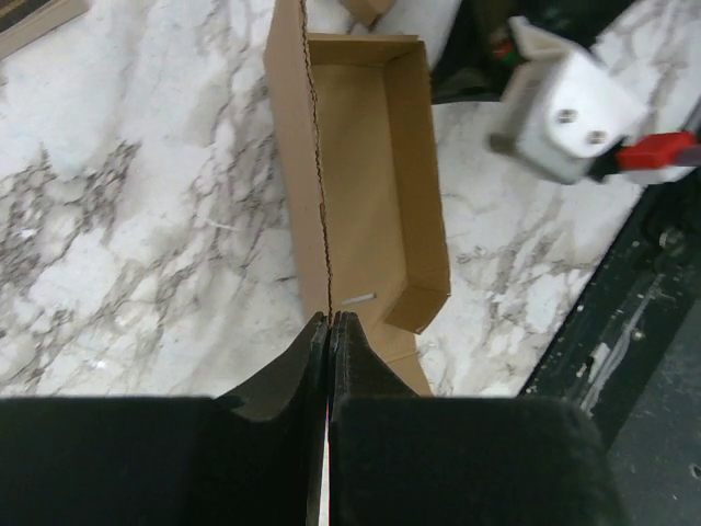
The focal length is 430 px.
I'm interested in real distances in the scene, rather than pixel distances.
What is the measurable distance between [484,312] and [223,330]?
0.219 meters

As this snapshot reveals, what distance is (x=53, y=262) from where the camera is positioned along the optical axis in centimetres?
28.1

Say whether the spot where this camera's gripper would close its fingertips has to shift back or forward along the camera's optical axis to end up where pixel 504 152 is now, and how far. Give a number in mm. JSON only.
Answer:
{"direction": "forward", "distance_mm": 39}

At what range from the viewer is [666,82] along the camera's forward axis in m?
0.405

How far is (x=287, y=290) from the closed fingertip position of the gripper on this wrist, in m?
0.183

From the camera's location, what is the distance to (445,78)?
0.295 metres

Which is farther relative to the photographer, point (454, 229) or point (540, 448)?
point (454, 229)

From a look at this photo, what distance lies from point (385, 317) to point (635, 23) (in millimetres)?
353

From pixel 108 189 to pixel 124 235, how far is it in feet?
0.104

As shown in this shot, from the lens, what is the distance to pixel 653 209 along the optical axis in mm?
414

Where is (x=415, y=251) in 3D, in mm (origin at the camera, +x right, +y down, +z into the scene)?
(46, -13, 326)

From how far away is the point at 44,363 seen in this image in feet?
0.938

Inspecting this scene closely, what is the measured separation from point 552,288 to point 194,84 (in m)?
0.342

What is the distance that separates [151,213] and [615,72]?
413 millimetres

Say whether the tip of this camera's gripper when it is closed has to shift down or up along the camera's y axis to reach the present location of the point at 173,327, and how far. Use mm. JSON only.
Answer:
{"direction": "down", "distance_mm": 23}

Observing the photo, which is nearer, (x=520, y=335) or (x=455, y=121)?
(x=455, y=121)

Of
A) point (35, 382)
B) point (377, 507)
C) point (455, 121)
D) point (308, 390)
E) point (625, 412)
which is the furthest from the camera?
point (625, 412)

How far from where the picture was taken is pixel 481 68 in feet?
0.814

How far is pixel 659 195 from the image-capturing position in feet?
1.357

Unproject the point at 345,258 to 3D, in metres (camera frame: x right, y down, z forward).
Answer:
(-0.007, -0.008, 0.321)

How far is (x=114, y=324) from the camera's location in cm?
29.5

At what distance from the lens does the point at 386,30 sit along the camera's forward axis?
0.324m

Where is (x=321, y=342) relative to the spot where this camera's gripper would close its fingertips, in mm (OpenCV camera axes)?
(-1, 1, -38)

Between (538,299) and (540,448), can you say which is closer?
(540,448)

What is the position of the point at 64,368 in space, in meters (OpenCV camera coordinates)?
(-0.198, 0.068, 0.290)

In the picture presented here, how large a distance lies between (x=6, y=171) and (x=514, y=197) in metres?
0.374

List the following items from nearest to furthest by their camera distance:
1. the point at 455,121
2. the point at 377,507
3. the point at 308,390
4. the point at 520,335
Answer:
the point at 377,507
the point at 308,390
the point at 455,121
the point at 520,335
